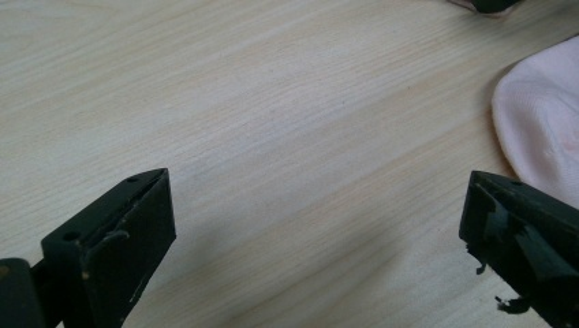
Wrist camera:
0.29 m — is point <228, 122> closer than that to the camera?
Yes
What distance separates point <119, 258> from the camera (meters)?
0.064 m or so.
